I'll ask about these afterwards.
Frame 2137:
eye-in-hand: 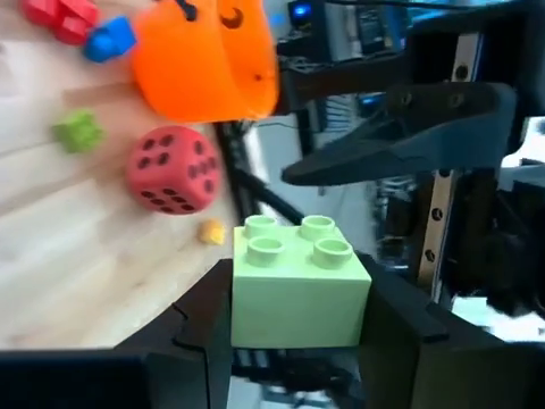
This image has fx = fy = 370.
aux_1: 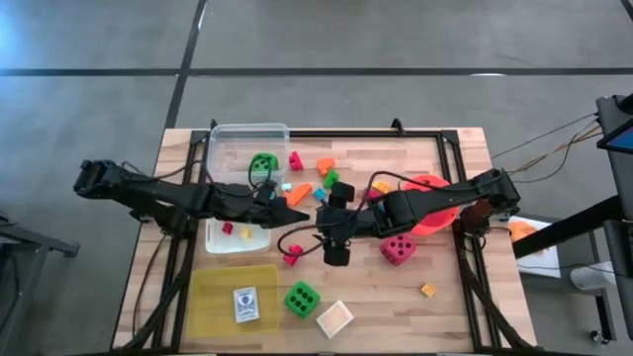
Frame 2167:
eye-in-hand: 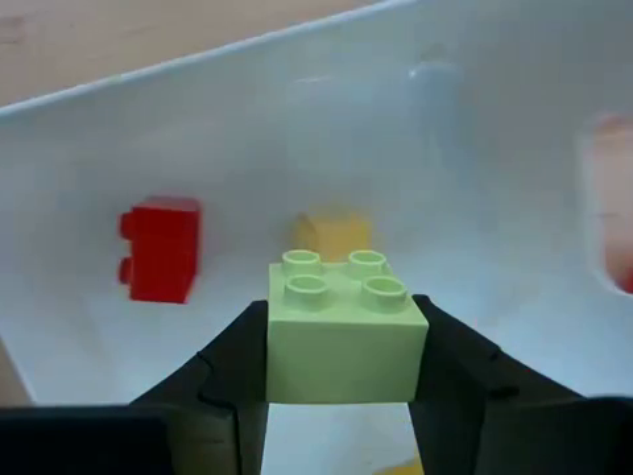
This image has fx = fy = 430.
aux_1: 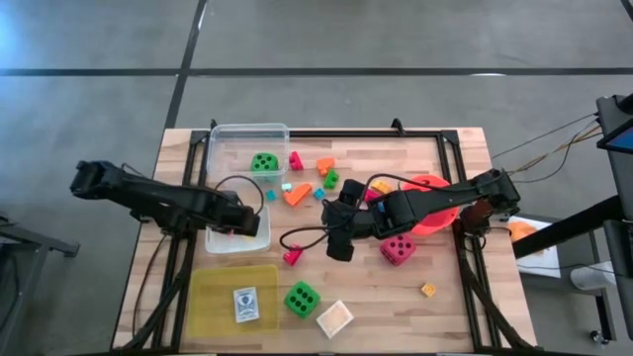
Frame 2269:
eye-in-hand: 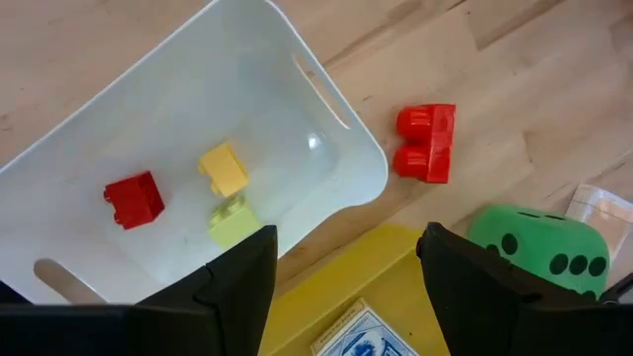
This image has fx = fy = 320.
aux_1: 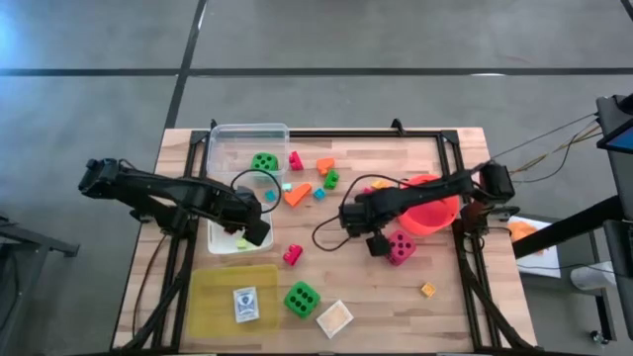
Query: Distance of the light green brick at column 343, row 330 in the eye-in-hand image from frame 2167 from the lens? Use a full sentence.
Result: The z-distance from the camera to the light green brick at column 343, row 330 in the eye-in-hand image from frame 2167 is 8.4 cm.
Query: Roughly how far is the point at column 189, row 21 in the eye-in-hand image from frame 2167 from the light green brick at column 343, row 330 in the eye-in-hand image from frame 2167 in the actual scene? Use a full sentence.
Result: The real-world distance between the point at column 189, row 21 in the eye-in-hand image from frame 2167 and the light green brick at column 343, row 330 in the eye-in-hand image from frame 2167 is approximately 13.5 cm.
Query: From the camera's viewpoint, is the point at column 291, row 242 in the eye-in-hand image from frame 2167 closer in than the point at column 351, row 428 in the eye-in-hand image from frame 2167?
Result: yes
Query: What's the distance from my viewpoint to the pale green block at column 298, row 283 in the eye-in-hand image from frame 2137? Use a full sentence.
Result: The distance from the camera to the pale green block at column 298, row 283 in the eye-in-hand image from frame 2137 comes out to 8.6 cm.
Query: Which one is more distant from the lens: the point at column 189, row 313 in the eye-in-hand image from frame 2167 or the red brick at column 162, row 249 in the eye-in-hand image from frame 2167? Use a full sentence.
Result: Between the point at column 189, row 313 in the eye-in-hand image from frame 2167 and the red brick at column 162, row 249 in the eye-in-hand image from frame 2167, the greater distance from the camera belongs to the point at column 189, row 313 in the eye-in-hand image from frame 2167.
